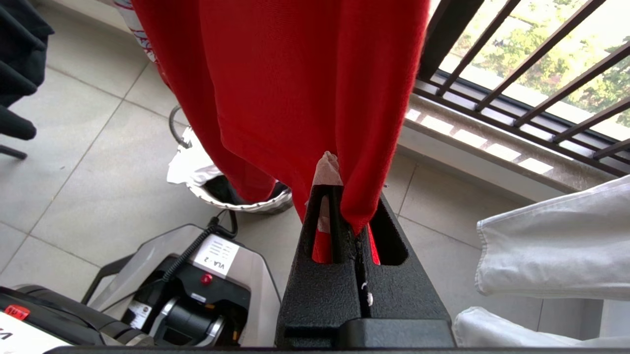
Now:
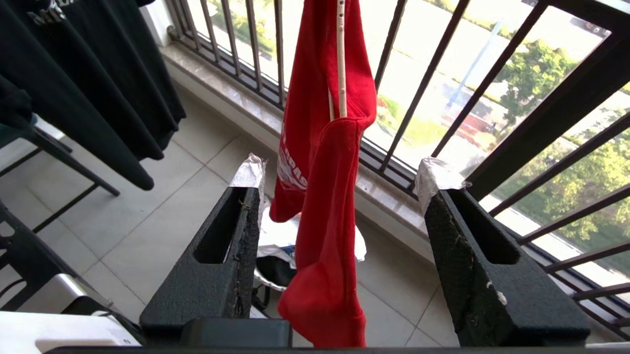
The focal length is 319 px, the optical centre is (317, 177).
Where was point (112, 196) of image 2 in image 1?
[18, 160]
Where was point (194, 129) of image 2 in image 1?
[93, 57]
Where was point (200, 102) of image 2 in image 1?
[93, 23]
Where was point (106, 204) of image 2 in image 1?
[13, 171]
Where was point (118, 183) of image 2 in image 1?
[19, 144]
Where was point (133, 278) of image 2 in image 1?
[77, 244]
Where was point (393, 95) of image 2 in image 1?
out of view
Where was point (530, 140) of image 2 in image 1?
out of view
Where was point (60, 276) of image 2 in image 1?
out of view
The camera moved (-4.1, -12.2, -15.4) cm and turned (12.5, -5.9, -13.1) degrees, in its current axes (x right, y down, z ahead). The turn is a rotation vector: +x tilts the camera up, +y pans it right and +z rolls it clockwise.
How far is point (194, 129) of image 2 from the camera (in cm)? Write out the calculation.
Same point in image 1: (93, 57)
Lens distortion: small
Corrected for the turn = (93, 57) rotated by (-12.5, 5.9, 13.1) degrees = (172, 98)
Shift in y = 98 − 129 = -31 px
Pixels from centre = 98 − 177 = -79 px
Depth = (focal length × move down − pixels from centre × move ahead) ÷ shift = (319 × (-12.2) − (-79) × (-15.4)) ÷ (-31) = (-3891.8 − 1216.6) ÷ (-31) = -5108.4 ÷ (-31) = 164.8 cm
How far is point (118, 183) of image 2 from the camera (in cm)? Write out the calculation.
Same point in image 1: (19, 144)
Lens distortion: small
Corrected for the turn = (19, 144) rotated by (-12.5, 5.9, 13.1) degrees = (86, 156)
Shift in x = 86 − 118 = -32 px
Pixels from centre = 86 − 317 = -231 px
Depth = (focal length × move right − pixels from centre × move ahead) ÷ shift = (319 × (-4.1) − (-231) × (-15.4)) ÷ (-32) = (-1307.9 − 3557.4) ÷ (-32) = -4865.3 ÷ (-32) = 152.0 cm
